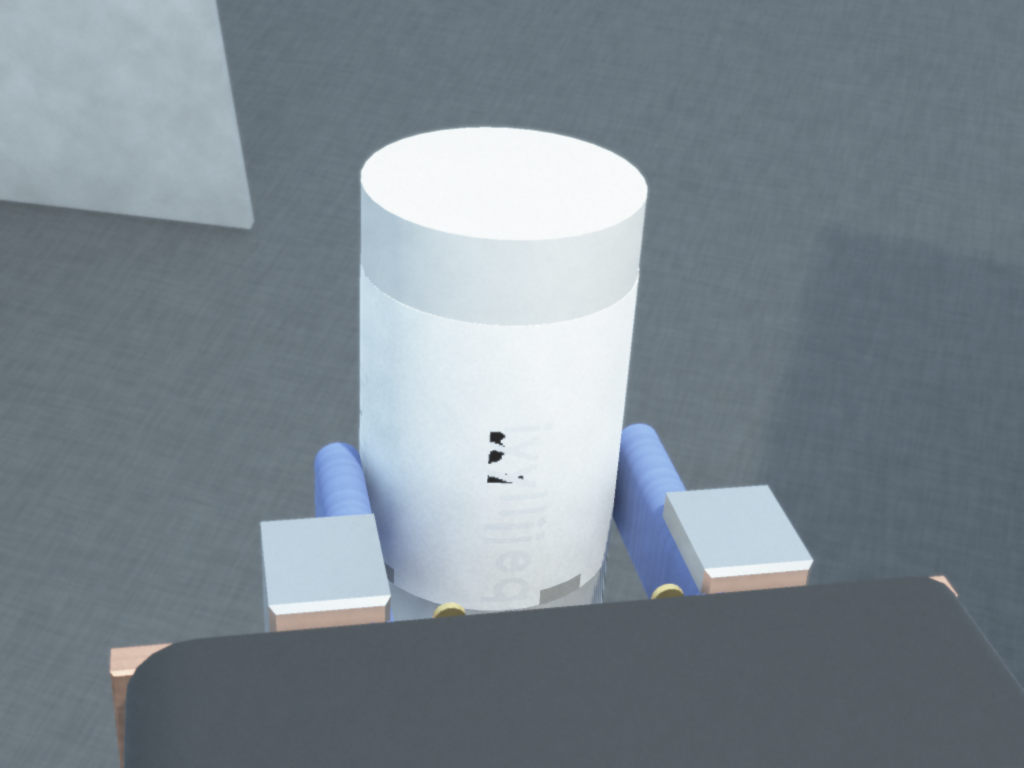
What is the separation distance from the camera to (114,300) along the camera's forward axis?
157.1 cm

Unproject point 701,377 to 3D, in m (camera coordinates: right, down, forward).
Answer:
(0.190, -0.007, 1.486)

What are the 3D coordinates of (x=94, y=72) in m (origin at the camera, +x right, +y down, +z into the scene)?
(-0.429, -0.320, 1.525)

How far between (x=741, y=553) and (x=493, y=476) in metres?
0.043

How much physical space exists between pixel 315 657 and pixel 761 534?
0.080m

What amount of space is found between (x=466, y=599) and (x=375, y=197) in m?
0.074

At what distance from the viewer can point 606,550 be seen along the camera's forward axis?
0.278 m

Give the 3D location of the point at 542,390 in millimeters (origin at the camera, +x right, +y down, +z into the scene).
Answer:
(5, 1, 242)

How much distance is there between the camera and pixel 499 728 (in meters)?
0.195

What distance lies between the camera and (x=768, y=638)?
21.4cm

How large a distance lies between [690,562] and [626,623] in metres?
0.030

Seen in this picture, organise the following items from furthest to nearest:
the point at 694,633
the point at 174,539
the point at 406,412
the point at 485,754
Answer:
the point at 174,539 > the point at 406,412 > the point at 694,633 > the point at 485,754

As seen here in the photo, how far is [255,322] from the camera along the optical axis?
5.071 feet

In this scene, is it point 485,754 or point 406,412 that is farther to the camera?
point 406,412

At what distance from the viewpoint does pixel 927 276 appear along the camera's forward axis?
1.586 meters

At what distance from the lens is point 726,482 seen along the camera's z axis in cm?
139.1

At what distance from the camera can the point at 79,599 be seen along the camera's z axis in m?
1.306

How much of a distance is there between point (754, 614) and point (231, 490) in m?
1.211

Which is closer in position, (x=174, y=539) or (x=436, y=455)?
(x=436, y=455)

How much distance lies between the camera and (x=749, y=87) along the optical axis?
5.990ft

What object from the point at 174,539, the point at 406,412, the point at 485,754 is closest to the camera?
the point at 485,754

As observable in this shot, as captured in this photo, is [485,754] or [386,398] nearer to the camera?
[485,754]

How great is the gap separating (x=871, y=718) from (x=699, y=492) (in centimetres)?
6.2
